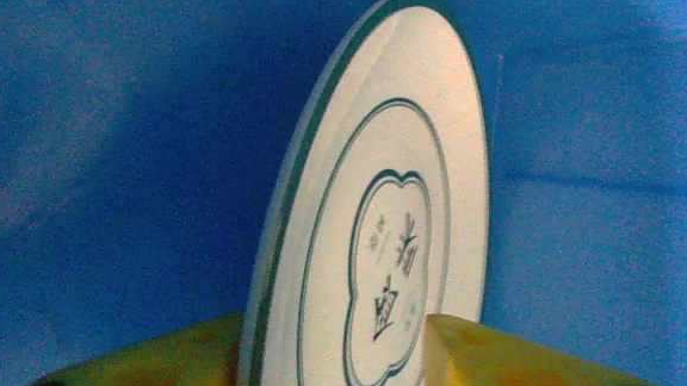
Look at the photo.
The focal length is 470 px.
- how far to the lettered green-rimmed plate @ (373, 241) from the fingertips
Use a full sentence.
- From the fingertips, the distance to the lettered green-rimmed plate comes to 3.9cm.
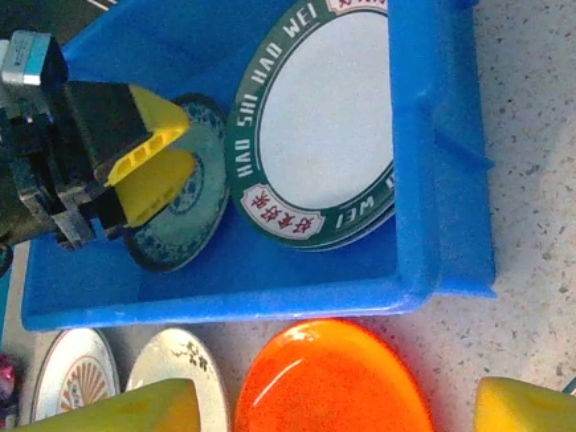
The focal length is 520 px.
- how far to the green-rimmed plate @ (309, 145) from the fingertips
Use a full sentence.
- From the fingertips, the distance to the green-rimmed plate @ (309, 145) comes to 26.7cm.
